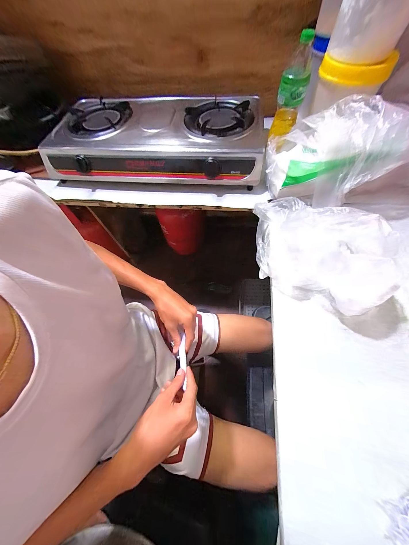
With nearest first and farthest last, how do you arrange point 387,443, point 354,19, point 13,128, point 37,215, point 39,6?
point 37,215 < point 387,443 < point 354,19 < point 13,128 < point 39,6

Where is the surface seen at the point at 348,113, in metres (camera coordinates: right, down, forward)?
(0.324, -0.358, 0.422)

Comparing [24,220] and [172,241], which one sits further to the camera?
[172,241]

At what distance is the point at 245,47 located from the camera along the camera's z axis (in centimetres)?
62.2

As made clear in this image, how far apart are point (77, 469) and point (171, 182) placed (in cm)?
65.9

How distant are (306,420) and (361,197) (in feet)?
1.907

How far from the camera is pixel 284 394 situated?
38.5 cm

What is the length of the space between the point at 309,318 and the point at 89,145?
0.802 m

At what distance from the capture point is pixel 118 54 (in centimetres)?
74.8

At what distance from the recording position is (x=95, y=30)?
725 millimetres

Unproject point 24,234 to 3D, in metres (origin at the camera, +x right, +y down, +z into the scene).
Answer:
(-0.197, -0.042, 0.204)

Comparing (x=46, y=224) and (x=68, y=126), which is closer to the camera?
(x=46, y=224)

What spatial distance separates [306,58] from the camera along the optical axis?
1.491ft

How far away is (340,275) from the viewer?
0.392m

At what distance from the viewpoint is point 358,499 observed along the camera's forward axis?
29.4cm

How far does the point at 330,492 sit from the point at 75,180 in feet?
3.196

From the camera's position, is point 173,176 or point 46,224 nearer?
point 46,224

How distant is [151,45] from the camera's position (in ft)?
2.308

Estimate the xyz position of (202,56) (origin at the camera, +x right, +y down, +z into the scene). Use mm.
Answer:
(-7, -847, 734)

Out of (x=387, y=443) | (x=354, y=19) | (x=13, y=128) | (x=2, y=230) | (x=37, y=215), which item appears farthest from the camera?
(x=13, y=128)

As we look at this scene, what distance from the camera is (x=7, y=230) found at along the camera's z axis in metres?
0.191

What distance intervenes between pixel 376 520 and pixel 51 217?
2.053 feet

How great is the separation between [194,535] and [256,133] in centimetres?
114.6
